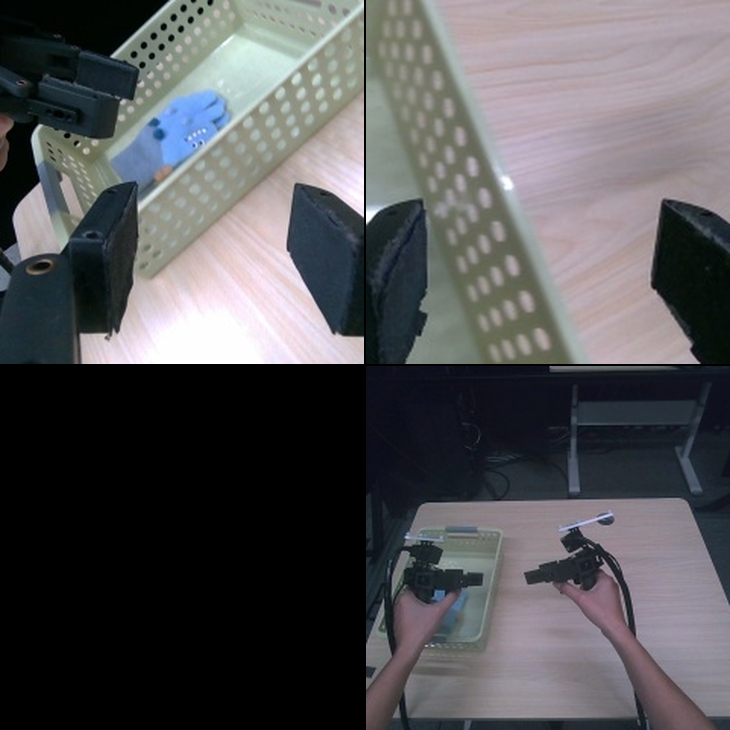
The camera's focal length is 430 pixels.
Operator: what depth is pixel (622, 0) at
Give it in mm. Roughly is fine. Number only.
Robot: 410
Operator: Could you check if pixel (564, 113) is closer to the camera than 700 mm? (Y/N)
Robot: Y.
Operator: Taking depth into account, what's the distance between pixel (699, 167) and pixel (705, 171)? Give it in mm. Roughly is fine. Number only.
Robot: 6
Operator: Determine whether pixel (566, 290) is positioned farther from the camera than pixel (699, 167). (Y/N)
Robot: N.
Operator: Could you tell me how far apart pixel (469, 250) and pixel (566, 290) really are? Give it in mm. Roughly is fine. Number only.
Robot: 79
